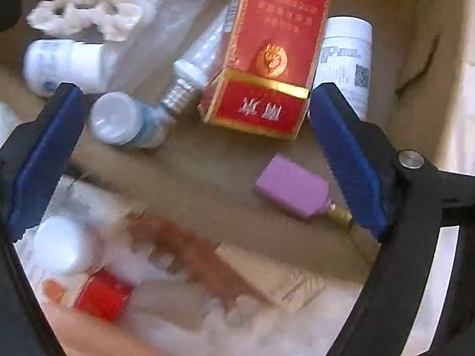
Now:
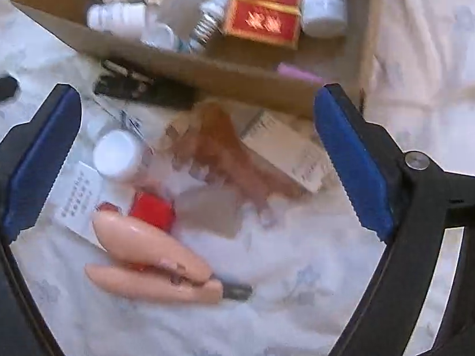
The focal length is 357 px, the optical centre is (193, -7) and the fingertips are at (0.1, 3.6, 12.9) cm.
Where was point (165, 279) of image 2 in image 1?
out of view
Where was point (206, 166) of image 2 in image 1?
[169, 254]
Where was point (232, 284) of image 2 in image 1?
out of view
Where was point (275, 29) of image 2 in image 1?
[274, 118]
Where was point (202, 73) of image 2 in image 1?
[169, 190]
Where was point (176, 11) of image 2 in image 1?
[143, 59]
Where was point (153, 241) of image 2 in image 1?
[100, 336]
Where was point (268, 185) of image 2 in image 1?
[240, 286]
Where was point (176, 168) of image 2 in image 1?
[133, 250]
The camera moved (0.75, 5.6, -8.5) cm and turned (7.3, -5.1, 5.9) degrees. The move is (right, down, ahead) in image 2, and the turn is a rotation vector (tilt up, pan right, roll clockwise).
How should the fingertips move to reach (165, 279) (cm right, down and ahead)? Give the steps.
Same point in image 1: out of view, so can't triangulate
Depth ≈ 18.8 cm
Right of the camera ≈ -2.0 cm
Down from the camera ≈ 19.9 cm
From the fingertips = (right, down, depth) - fingertips = (-2.0, 19.9, 18.8) - (0.1, 3.6, 12.9) = (-2.1, 16.3, 5.9) cm
Between the fingers? no
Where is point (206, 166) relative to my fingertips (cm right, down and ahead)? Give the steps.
Same point in image 1: (169, 254)
Lens distortion: too large to triangulate
Depth ≈ 23.4 cm
Right of the camera ≈ 0.9 cm
Down from the camera ≈ 12.4 cm
From the fingertips = (right, down, depth) - fingertips = (0.9, 12.4, 23.4) - (0.1, 3.6, 12.9) = (0.8, 8.8, 10.5) cm
Between the fingers? no
